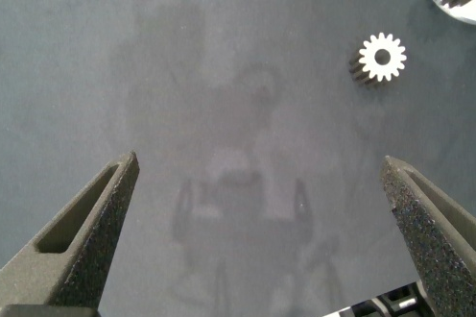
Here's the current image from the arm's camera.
A gripper closing on the smaller gear seen at <377, 62> needs an opening of about 4.0 cm.
The z-distance from the camera to the smaller gear seen at <377, 62> is 29.4 cm.
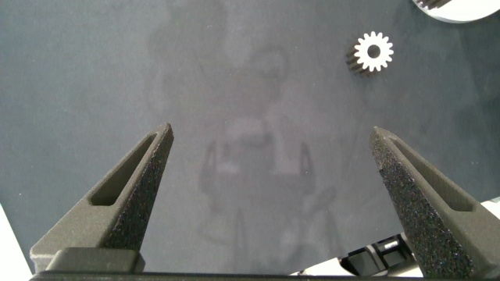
The z-distance from the camera to the smaller gear seen at <369, 57> is 27.4 cm.
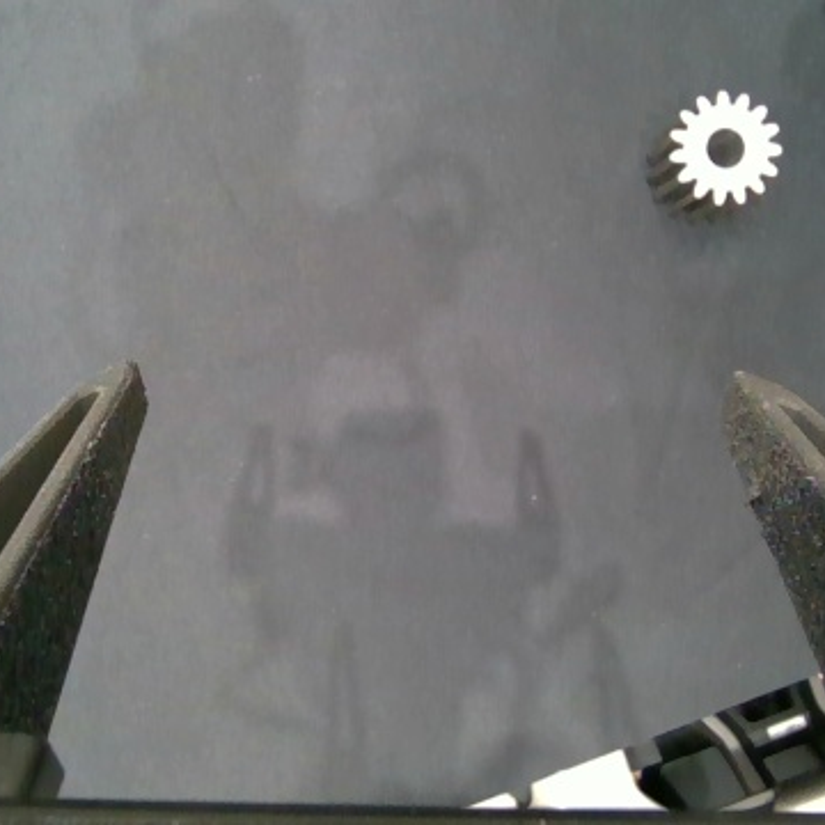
The z-distance from the camera to the smaller gear seen at <709, 163> is 28.0 cm.
